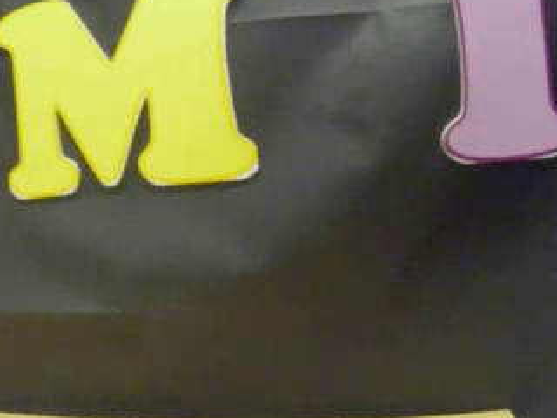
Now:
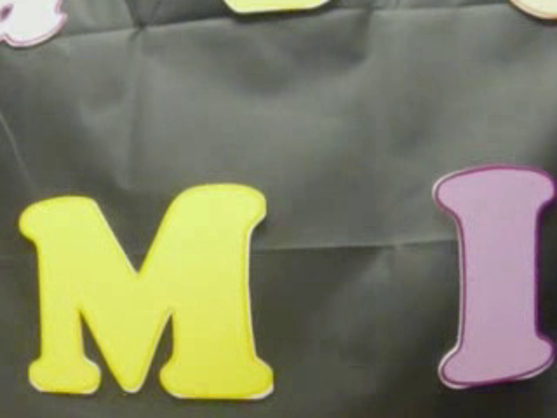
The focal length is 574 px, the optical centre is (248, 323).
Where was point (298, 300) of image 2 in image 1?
[281, 70]
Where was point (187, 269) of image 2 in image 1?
[160, 48]
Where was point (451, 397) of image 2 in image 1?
[459, 181]
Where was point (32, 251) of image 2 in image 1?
[7, 59]
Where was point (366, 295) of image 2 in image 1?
[355, 61]
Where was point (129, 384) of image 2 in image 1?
[108, 177]
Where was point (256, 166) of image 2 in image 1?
out of view
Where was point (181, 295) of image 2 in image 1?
[156, 75]
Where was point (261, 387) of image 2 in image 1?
[246, 165]
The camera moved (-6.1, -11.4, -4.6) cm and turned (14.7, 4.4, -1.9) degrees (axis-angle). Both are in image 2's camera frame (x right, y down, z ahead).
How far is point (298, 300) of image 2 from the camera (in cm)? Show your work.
In image 1: (281, 70)
Lens distortion: too large to triangulate
Depth by eye ≈ 67.5 cm
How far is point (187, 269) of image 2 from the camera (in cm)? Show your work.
In image 1: (160, 48)
Lens distortion: too large to triangulate
Depth by eye ≈ 70.3 cm
